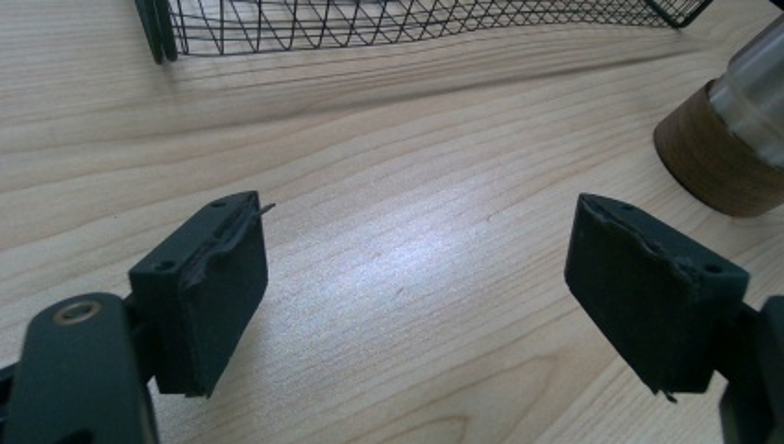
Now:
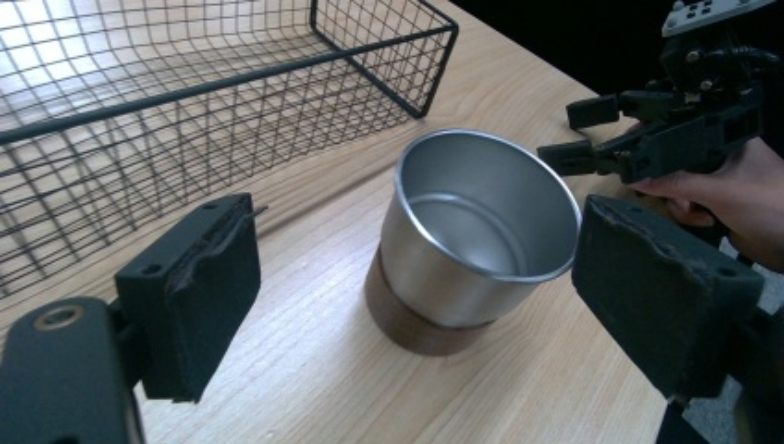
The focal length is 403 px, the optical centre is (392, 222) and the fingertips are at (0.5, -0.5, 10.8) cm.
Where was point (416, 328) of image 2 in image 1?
[737, 168]
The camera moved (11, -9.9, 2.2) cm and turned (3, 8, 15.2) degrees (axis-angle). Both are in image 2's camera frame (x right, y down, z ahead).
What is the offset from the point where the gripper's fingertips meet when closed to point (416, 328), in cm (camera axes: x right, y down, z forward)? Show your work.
In image 1: (737, 168)
Lens distortion: small
With the camera's turn undone = (737, 168) rotated by (-3, -8, -15.2) degrees = (627, 121)
Disparity in x = 627 − 416 = 211 px
Pixels from centre = 627 − 392 = 235 px
Depth = (focal length × move right − pixels from centre × move ahead) / disparity = (403 × 11 − 235 × 2.2) / 211 = (4433 − 517) / 211 = 3916 / 211 = 18.6 cm
Right of the camera = (x − centre x) × depth / focal length = (416 − 392) × 18.6 / 403 = 1.1 cm
Down from the camera = (y − centre y) × depth / focal length = (328 − 222) × 18.6 / 403 = 4.9 cm
Offset = (right, down, depth) − fingertips = (1.1, 4.9, 18.6) − (0.5, -0.5, 10.8) = (0.6, 5.4, 7.8) cm
Would the fingertips close on that exact spot? no
